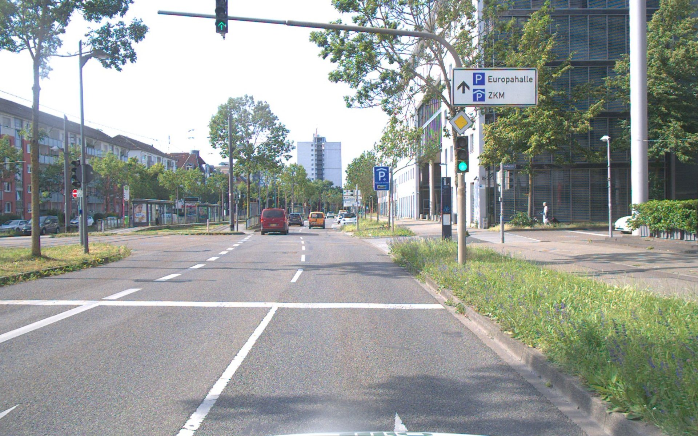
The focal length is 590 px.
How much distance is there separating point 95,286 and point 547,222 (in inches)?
1384

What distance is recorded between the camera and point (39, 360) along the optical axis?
20.1ft

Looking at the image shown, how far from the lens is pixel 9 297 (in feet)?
35.1

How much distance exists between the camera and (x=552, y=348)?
233 inches

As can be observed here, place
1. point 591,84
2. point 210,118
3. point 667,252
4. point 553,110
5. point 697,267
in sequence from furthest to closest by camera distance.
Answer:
1. point 210,118
2. point 591,84
3. point 553,110
4. point 667,252
5. point 697,267

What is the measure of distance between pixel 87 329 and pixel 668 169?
4361 cm

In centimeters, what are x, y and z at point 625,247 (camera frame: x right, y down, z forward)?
(920, 108, 1998)

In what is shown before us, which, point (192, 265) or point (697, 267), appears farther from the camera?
point (192, 265)

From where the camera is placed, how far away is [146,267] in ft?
54.2

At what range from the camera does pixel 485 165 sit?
36.8 m

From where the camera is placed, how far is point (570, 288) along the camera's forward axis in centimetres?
919

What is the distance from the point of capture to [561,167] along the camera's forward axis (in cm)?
4124

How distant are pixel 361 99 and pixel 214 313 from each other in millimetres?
8969

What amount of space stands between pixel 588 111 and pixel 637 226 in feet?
41.2

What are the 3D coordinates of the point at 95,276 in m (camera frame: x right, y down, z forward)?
(-6.28, 1.44, 14.20)

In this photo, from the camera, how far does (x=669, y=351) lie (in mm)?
4522

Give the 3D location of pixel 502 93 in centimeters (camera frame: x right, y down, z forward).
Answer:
(344, -267, 1363)

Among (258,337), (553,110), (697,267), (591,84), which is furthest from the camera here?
(591,84)

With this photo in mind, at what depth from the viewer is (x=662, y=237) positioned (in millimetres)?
21683

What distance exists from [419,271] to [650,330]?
361 inches

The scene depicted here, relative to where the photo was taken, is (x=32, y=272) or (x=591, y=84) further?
(x=591, y=84)

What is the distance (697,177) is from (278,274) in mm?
38210

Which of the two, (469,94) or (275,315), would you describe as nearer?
(275,315)
